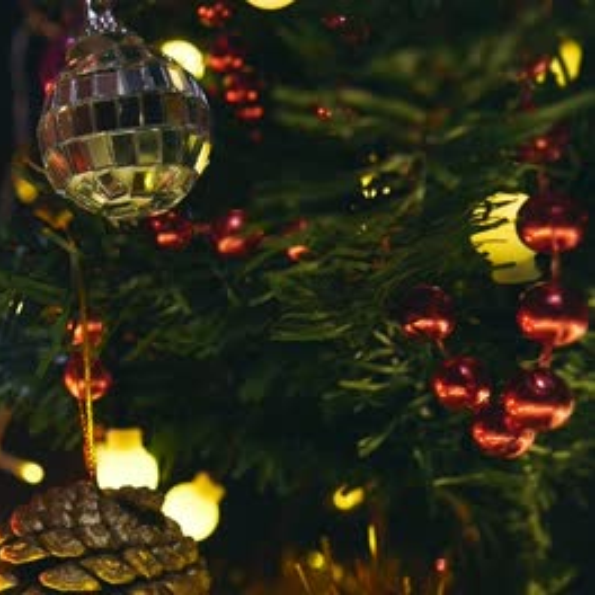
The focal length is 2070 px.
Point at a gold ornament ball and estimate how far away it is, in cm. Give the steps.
Location: (122, 129)
Opposite edges: (102, 32), (143, 217)
Size in pixels = √((143 - 102)² + (217 - 32)²) = 189 px
True size ≈ 4.0 cm
Distance from the camera = focal length · true size / size in pixels = 2070 · 4.0 / 189 = 43.8 cm
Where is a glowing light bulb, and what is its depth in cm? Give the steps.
Location: (505, 240)
Opposite edges: (494, 194), (517, 282)
Size in pixels = √((517 - 494)² + (282 - 194)²) = 91 px
True size ≈ 2.1 cm
Distance from the camera = focal length · true size / size in pixels = 2070 · 2.1 / 91 = 47.8 cm
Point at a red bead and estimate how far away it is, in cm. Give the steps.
Location: (553, 314)
Opposite edges: (519, 309), (589, 321)
Size in pixels = √((589 - 519)² + (321 - 309)²) = 71 px
True size ≈ 1.4 cm
Distance from the camera = focal length · true size / size in pixels = 2070 · 1.4 / 71 = 40.8 cm
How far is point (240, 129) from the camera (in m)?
0.511
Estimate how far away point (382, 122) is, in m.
0.362
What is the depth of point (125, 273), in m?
0.499
